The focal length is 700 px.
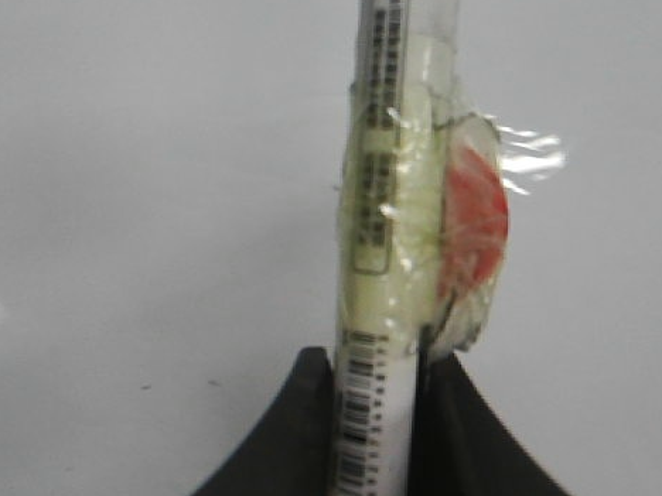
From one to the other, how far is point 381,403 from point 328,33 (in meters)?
0.14

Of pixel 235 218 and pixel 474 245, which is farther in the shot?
pixel 235 218

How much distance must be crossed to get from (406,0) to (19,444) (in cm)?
17.3

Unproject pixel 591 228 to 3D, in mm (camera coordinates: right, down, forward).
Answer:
(81, -6, 213)

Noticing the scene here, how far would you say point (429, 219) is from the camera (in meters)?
0.10

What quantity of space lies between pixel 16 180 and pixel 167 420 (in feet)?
0.26

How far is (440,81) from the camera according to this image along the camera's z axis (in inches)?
3.97

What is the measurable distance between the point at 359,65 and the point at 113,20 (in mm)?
122

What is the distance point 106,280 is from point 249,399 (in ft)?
0.18

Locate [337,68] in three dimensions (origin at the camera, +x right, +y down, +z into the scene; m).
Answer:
(0.002, -0.053, 0.204)

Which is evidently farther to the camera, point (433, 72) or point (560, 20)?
point (560, 20)

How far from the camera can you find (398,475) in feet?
0.33

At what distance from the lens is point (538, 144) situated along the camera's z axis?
0.689ft

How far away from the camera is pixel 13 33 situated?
0.649 feet

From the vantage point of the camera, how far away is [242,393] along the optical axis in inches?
8.31

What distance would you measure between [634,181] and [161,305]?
14.8 centimetres

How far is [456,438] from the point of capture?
0.280ft

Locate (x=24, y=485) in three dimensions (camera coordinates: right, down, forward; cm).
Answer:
(-8.6, 6.6, 21.0)

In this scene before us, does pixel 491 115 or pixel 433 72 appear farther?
pixel 491 115

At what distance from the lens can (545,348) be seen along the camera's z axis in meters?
0.21

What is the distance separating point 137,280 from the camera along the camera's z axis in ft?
0.68
